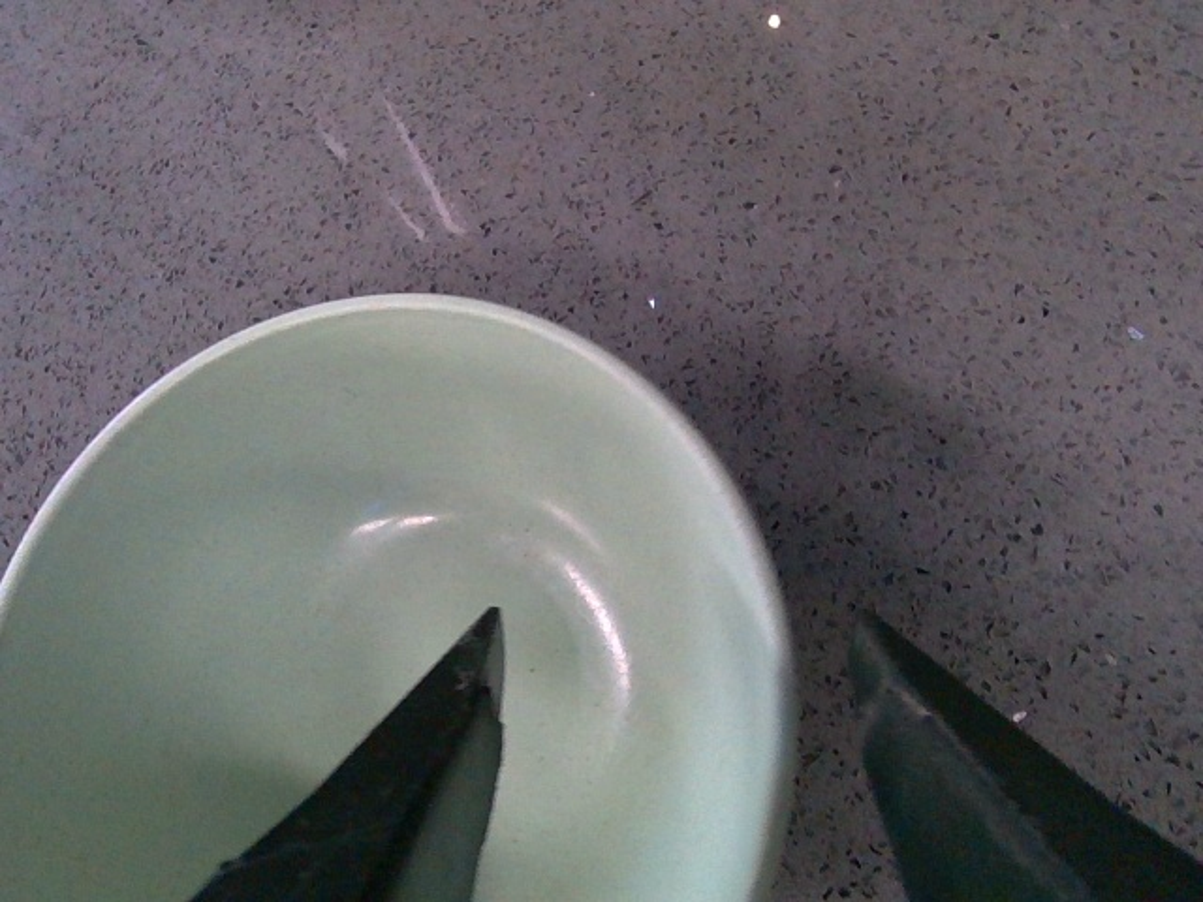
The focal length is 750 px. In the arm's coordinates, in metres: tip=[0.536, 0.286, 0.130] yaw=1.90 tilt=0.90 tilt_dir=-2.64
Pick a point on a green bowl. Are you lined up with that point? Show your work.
Green bowl: pixel (369, 470)
Spot straight below the gripper: (706, 675)
Offset right in the picture ≈ -0.067 m
Offset up in the picture ≈ 0.040 m
Picture right, in the arm's axes = (cos(yaw), sin(yaw)) = (cos(1.90), sin(1.90)) = (-0.323, 0.946)
Picture up, in the arm's axes = (-sin(yaw), cos(yaw)) = (-0.946, -0.323)
Move = offset right × picture right + offset up × picture up = -0.067 × (-0.323, 0.946) + 0.040 × (-0.946, -0.323) = (-0.016, -0.076) m
Goal = tip + move = (0.536, 0.286) + (-0.016, -0.076) = (0.520, 0.210) m
Distance to move = √((-0.016)² + (-0.076)²) = 0.078 m
Lined up (within 0.02 m)? 0.078 ≥ 0.02, so no
